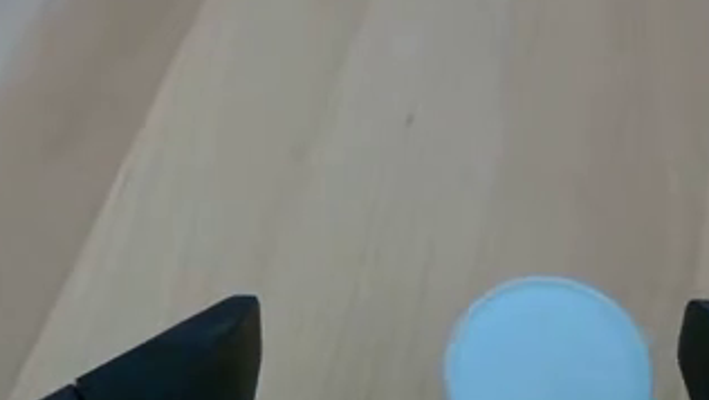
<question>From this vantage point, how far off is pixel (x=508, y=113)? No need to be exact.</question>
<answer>Roughly 18 centimeters.</answer>
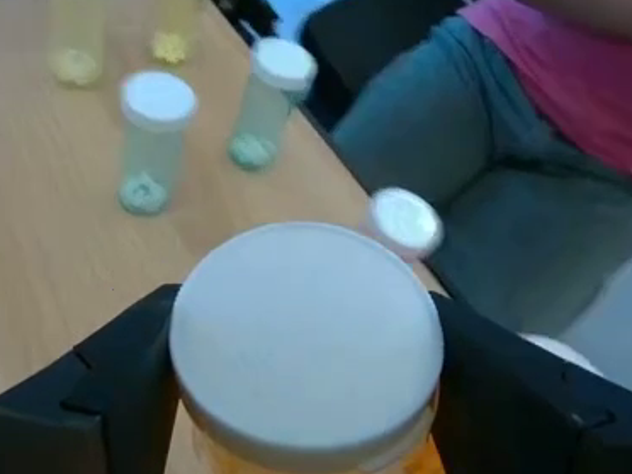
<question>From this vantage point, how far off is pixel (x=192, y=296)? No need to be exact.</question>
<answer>Roughly 9 centimeters.</answer>
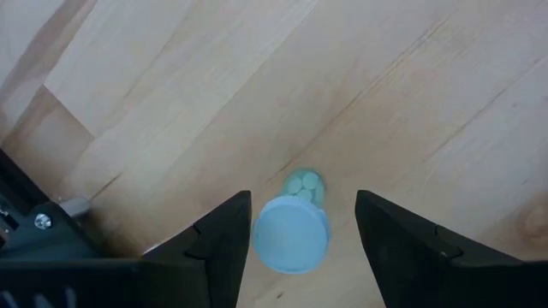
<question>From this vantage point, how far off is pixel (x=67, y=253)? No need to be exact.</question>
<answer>Roughly 16 centimeters.</answer>
